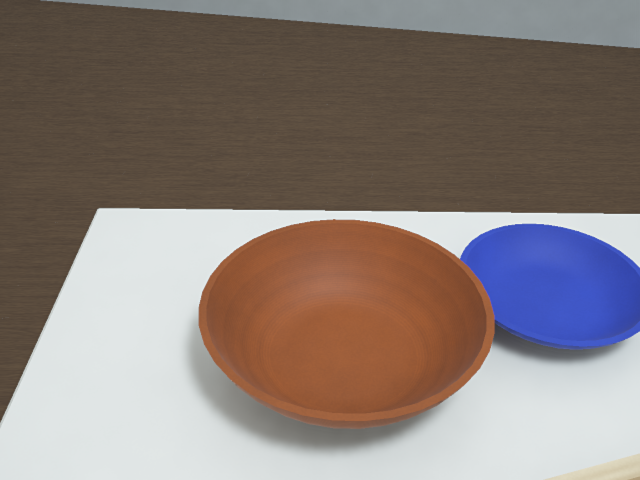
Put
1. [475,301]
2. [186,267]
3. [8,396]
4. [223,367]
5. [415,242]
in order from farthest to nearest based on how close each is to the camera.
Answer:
[8,396] > [186,267] > [415,242] > [475,301] > [223,367]

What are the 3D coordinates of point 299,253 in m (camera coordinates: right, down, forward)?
(-0.009, 0.006, 0.307)

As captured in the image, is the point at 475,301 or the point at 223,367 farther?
the point at 475,301

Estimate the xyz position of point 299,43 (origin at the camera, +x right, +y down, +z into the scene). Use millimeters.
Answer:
(-68, -648, 2268)

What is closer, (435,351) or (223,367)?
(223,367)

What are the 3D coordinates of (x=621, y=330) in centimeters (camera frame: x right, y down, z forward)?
(12.5, 3.8, 28.6)

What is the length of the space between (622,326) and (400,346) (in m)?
0.094

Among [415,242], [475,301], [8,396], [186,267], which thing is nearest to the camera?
[475,301]

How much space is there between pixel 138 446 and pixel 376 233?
0.133 metres

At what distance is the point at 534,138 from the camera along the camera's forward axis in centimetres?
176.3

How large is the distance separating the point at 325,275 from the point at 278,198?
122.0cm

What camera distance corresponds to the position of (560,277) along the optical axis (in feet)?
1.061

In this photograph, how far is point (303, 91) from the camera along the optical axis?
196.9 cm

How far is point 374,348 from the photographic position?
285mm

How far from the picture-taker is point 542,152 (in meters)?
1.705

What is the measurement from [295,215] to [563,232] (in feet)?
0.446

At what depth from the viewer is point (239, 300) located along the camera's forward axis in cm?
28.6

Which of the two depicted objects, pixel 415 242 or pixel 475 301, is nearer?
pixel 475 301

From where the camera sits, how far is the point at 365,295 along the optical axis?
0.307 meters

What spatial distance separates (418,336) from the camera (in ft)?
0.945

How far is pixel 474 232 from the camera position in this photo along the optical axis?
0.358 m

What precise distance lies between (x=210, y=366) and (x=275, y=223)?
0.104 metres

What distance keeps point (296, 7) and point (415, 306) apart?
2.284m
